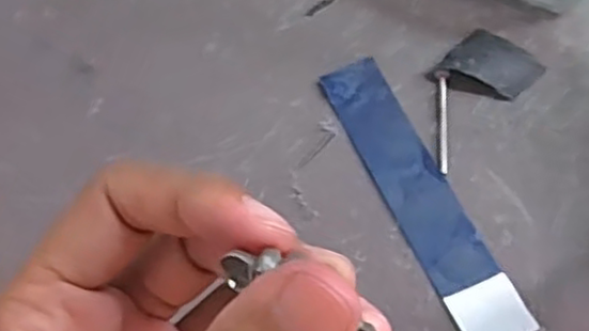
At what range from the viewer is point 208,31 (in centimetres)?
26.8

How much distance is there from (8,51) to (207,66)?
7.0 centimetres

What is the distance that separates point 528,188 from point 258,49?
10.2 cm

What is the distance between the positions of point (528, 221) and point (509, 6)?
0.086m

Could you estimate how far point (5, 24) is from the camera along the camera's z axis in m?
0.263

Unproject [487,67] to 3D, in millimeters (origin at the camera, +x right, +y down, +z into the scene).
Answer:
(65, -33, 258)

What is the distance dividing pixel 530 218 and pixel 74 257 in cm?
14.5

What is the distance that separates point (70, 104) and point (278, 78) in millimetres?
72

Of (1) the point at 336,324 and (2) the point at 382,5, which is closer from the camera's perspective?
(1) the point at 336,324

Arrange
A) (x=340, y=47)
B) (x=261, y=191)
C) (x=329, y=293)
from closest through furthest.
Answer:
(x=329, y=293)
(x=261, y=191)
(x=340, y=47)

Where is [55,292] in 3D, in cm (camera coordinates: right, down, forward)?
(-5.2, 2.7, 16.1)

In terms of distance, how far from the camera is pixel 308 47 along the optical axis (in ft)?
0.875

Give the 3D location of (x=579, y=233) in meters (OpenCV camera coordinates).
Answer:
(0.088, 0.021, 0.239)

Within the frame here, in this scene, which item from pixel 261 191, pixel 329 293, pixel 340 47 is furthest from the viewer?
pixel 340 47

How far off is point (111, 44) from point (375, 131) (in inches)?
3.87

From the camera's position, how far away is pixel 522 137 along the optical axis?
9.98 inches

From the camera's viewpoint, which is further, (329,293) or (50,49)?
(50,49)

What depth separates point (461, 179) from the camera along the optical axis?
9.64 inches

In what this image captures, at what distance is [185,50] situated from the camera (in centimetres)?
26.4

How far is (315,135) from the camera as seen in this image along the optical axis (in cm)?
25.0

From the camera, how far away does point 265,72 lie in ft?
0.856

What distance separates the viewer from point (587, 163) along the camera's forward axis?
251 mm
